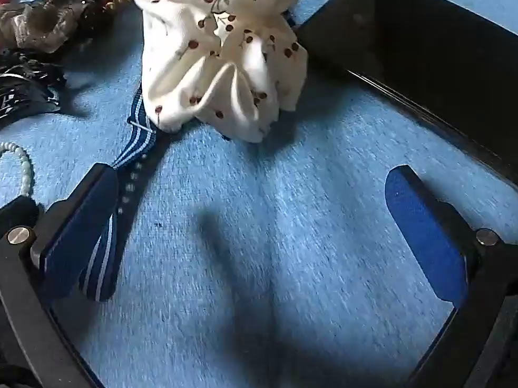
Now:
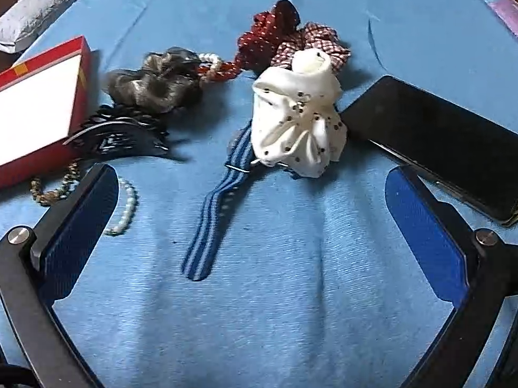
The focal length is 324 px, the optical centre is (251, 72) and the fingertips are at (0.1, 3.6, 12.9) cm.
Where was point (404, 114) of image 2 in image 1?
[393, 24]
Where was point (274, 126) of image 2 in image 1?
[168, 61]
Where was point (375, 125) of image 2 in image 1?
[353, 45]
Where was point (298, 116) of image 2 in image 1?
[212, 38]
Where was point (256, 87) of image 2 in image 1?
out of view
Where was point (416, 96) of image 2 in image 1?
out of view
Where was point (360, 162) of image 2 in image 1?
[333, 108]
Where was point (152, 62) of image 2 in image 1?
out of view
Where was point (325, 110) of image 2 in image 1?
[268, 25]
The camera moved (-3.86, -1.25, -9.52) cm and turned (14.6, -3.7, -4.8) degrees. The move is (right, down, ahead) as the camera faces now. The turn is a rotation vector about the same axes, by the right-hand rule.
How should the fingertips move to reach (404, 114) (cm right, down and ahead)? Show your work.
Match in image 1: (393, 24)
Lens distortion: too large to triangulate
Depth by eye ≈ 24.9 cm
Right of the camera ≈ 12.9 cm
Down from the camera ≈ 3.6 cm
From the fingertips = (right, down, depth) − fingertips = (12.9, 3.6, 24.9) − (0.1, 3.6, 12.9) = (12.8, 0.0, 12.0) cm
Between the fingers? no
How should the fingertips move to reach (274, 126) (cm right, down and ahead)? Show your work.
Match in image 1: (168, 61)
Lens distortion: small
Without the rotation = (168, 61) rotated by (-14.6, 3.7, 4.8) degrees = (186, 138)
Disparity in x = 186 − 274 = -88 px
Pixels from centre = 186 − 251 = -65 px
Depth = (focal length × move right − pixels from centre × move ahead) / disparity = (324 × (-3.86) − (-65) × (-9.52)) / (-88) = (-1250.64 − 618.8) / (-88) = -1869.44 / (-88) = 21.2 cm
Right of the camera = (x − centre x) × depth / focal length = (274 − 251) × 21.2 / 324 = 1.5 cm
Down from the camera = (y − centre y) × depth / focal length = (126 − 72) × 21.2 / 324 = 3.5 cm
From the fingertips = (right, down, depth) − fingertips = (1.5, 3.5, 21.2) − (0.1, 3.6, 12.9) = (1.4, -0.1, 8.3) cm
Between the fingers? no
